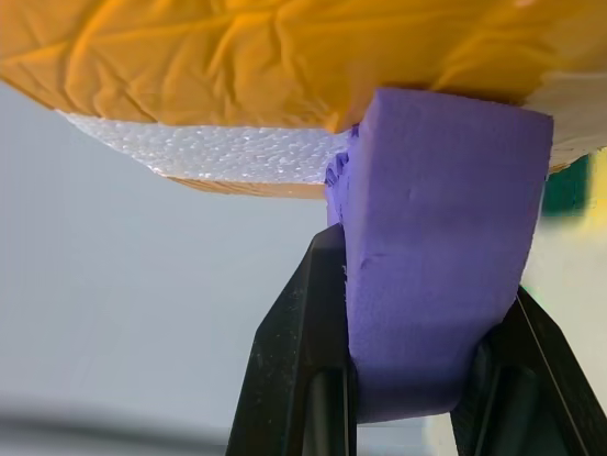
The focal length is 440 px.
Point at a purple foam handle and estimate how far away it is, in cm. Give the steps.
Location: (439, 266)
Opposite edges: (346, 245), (519, 280)
Apparent size = √((519 − 346)² + (280 − 245)²) = 177 px
Physical size ≈ 2.6 cm
Depth = focal length × physical size ÷ apparent size = 440 × 2.6 ÷ 177 = 6.5 cm
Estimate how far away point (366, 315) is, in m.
0.060
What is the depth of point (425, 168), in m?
0.055
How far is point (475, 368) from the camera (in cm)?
6.6
